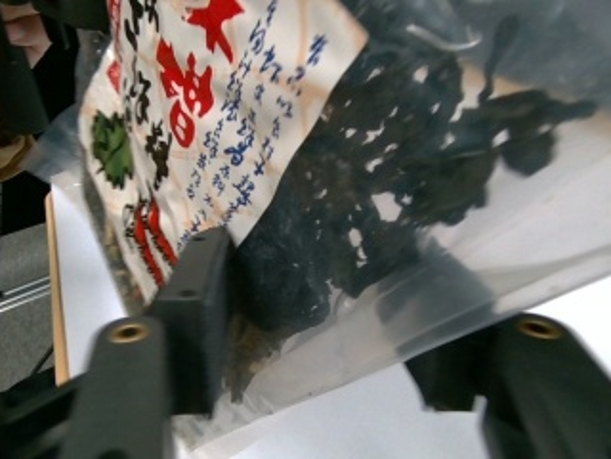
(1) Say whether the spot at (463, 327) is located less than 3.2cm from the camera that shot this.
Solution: no
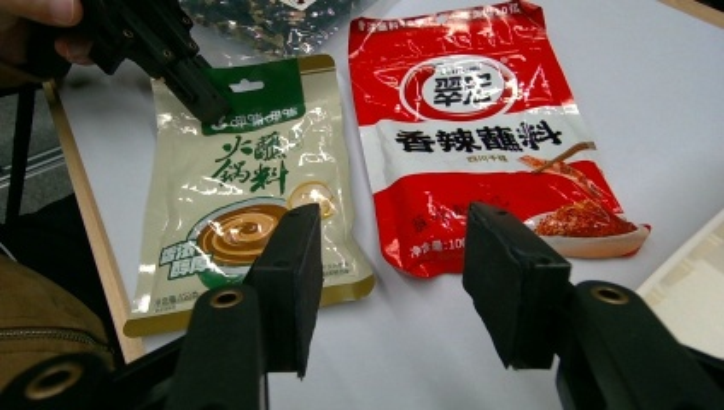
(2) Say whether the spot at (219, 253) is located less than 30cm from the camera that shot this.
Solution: yes
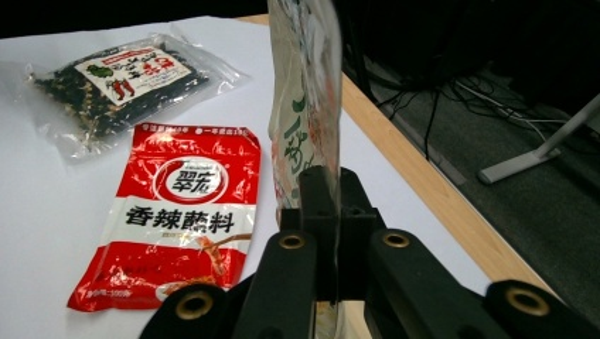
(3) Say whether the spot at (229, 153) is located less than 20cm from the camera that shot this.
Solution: no
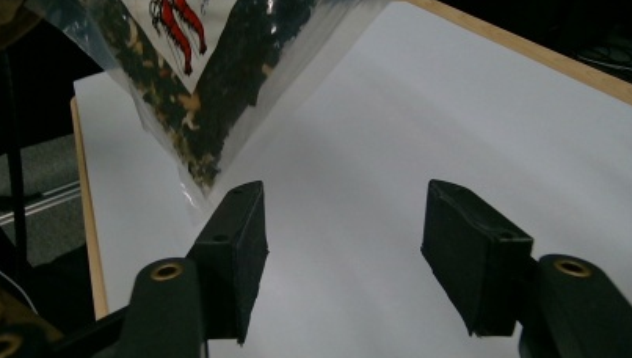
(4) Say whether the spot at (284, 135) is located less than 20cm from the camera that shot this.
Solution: no
